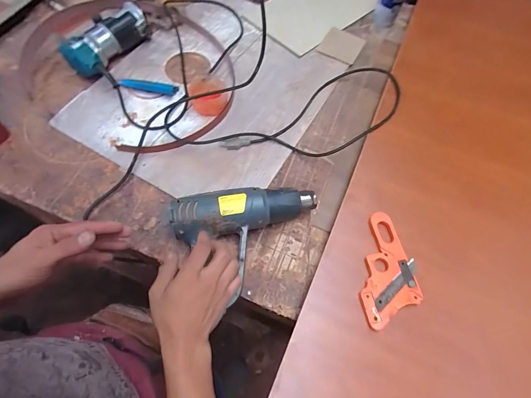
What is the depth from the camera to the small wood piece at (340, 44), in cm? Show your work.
Edges: (323, 38), (359, 53)
Actual size across the line of sight ≈ 10.0 cm
Size in the image = √((359 - 323)² + (53 - 38)²) = 39 px
Focal length ≈ 310 px
Distance = focal length · actual size / size in the image = 310 · 10.0 / 39 = 79.5 cm
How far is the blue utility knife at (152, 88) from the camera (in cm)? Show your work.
Edges: (118, 81), (177, 91)
Actual size across the line of sight ≈ 13.9 cm
Size in the image = √((177 - 118)² + (91 - 81)²) = 60 px
Distance = focal length · actual size / size in the image = 310 · 13.9 / 60 = 71.8 cm
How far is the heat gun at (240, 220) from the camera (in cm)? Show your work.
Edges: (168, 207), (316, 207)
Actual size across the line of sight ≈ 25.2 cm
Size in the image = 316 - 168 = 148 px
Distance = focal length · actual size / size in the image = 310 · 25.2 / 148 = 52.8 cm
